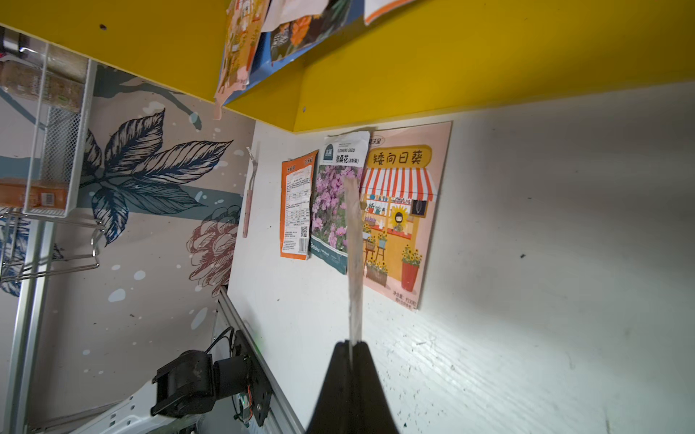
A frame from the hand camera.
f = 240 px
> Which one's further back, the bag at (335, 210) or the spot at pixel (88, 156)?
The spot at pixel (88, 156).
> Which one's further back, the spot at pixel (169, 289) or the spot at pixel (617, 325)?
The spot at pixel (169, 289).
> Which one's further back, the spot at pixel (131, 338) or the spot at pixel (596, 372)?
The spot at pixel (131, 338).
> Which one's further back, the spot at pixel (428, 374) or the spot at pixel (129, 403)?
The spot at pixel (129, 403).
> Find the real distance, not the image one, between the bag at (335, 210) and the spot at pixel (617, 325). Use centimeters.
26.6 cm.
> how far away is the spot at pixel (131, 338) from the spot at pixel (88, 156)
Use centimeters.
43.6 cm.
